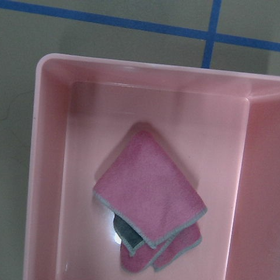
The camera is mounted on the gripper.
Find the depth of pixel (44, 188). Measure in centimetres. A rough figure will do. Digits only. 26
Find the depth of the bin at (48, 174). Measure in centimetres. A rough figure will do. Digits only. 27
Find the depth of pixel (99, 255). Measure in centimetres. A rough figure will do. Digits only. 35
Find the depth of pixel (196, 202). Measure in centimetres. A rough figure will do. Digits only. 30
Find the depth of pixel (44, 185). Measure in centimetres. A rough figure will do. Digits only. 26
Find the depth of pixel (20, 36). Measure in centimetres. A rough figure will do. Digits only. 31
